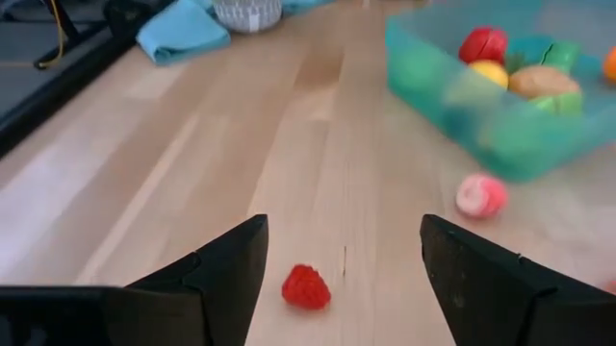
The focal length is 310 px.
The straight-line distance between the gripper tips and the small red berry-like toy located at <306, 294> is 3.1 inches.
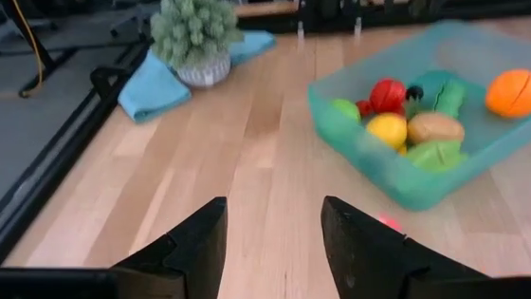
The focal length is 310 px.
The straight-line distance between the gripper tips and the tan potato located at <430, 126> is 11.9 inches.
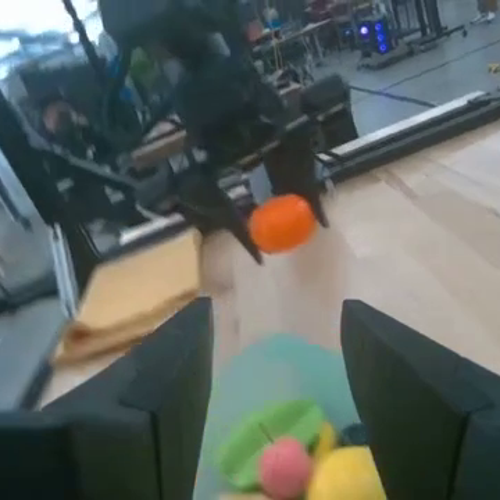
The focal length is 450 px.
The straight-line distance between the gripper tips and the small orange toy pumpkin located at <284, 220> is 9.2 inches.
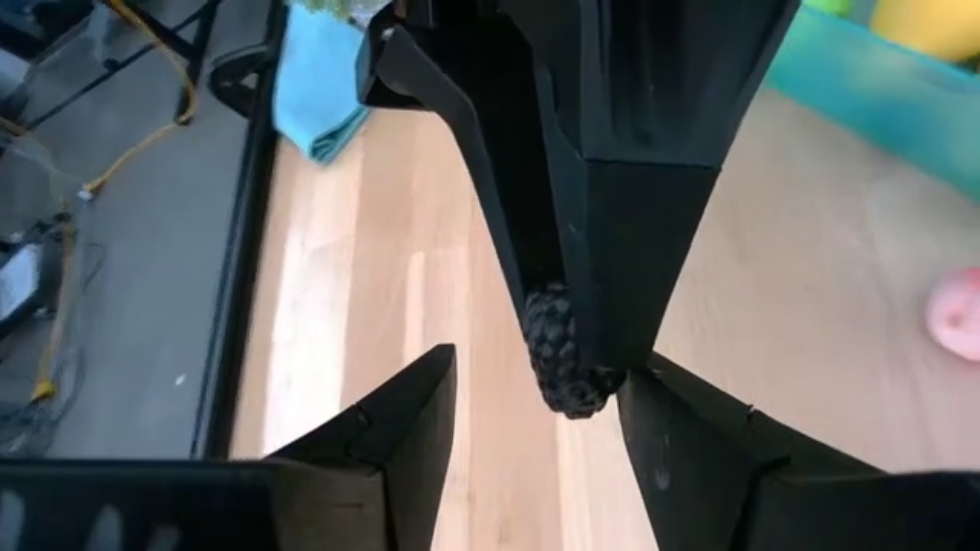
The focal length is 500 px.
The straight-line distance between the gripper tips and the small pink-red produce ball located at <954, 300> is 6.2 inches.
